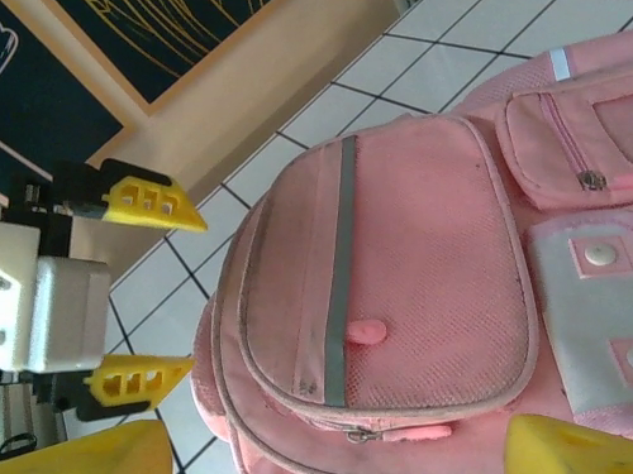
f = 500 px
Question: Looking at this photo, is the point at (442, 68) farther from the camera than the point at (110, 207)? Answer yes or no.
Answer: yes

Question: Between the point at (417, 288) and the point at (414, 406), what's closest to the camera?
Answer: The nearer to the camera, of the point at (417, 288) and the point at (414, 406), is the point at (414, 406).

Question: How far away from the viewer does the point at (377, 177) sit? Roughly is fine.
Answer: From where the picture was taken, the point at (377, 177) is about 331 mm away.

